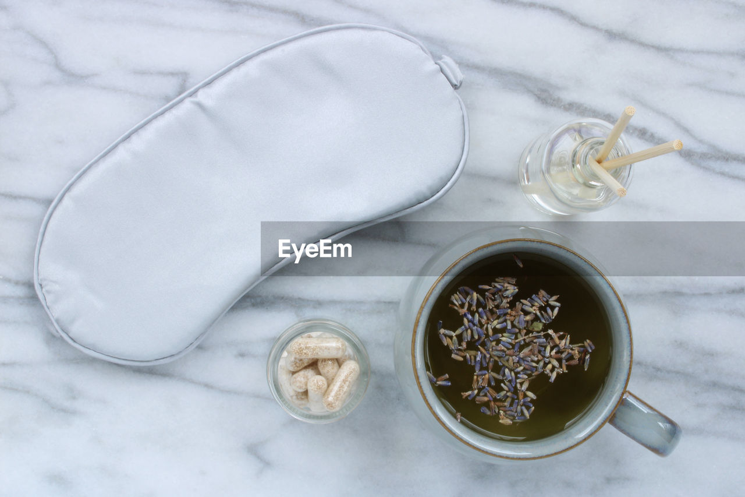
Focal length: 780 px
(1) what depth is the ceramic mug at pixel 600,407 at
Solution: 29.2 centimetres.
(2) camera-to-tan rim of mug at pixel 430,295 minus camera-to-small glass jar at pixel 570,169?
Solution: -4.7 centimetres.
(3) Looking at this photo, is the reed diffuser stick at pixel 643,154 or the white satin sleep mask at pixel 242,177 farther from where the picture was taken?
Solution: The white satin sleep mask.
